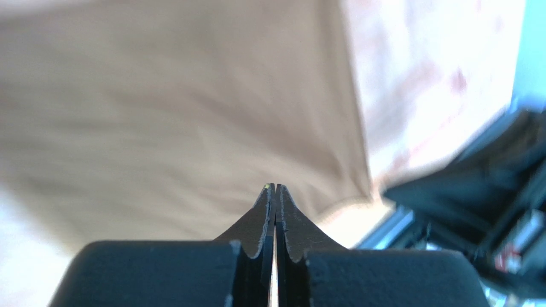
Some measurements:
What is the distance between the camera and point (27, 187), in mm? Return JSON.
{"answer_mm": 151}
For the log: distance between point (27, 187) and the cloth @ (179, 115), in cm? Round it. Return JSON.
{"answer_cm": 9}
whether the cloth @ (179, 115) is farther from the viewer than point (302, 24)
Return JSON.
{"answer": false}
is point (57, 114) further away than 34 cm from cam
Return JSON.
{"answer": false}
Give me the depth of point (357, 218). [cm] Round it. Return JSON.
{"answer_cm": 33}
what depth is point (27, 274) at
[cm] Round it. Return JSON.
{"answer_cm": 16}
